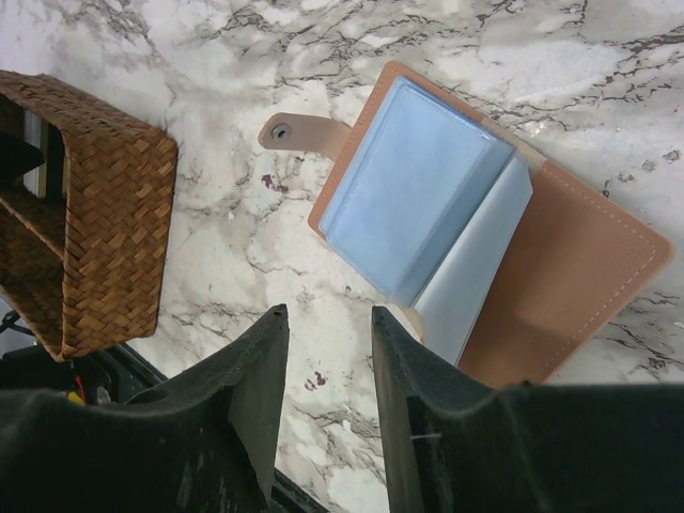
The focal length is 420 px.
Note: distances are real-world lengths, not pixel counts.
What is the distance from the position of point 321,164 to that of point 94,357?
38.4cm

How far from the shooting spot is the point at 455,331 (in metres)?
0.212

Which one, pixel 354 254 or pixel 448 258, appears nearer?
pixel 448 258

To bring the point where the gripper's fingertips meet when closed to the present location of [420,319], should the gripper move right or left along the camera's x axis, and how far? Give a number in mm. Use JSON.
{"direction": "right", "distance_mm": 45}

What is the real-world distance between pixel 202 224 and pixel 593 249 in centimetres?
26.8

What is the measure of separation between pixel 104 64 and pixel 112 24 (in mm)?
37

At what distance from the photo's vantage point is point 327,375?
0.273 m

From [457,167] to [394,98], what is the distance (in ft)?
0.160

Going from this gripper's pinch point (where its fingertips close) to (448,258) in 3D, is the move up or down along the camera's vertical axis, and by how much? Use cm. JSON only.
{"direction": "up", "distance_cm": 2.0}

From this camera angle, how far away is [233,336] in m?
0.325

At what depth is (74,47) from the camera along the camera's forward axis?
40.7 cm

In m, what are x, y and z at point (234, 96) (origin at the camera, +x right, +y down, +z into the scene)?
(-0.076, -0.112, 0.287)

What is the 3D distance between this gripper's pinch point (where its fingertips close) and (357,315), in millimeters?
105

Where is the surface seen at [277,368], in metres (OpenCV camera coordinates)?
(-0.020, 0.032, 0.124)

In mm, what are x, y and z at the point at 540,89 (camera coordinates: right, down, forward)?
(83, -73, 178)

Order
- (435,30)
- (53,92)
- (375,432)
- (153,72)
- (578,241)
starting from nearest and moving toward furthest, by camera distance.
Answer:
(578,241) → (435,30) → (375,432) → (153,72) → (53,92)

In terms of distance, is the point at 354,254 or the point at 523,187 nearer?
the point at 523,187

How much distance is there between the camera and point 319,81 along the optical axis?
0.801 feet

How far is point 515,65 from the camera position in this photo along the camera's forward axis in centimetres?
18.2

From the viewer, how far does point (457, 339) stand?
0.214 m

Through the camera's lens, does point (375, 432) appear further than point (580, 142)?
Yes

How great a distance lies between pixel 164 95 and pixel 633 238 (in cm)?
33.4

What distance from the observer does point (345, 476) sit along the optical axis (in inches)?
10.89

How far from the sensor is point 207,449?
0.214 ft

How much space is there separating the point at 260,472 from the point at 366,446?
0.178m

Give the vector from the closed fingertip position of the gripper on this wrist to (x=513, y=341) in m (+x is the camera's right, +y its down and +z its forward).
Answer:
(0.082, 0.018, 0.039)

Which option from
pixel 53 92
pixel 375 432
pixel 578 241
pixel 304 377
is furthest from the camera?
pixel 53 92
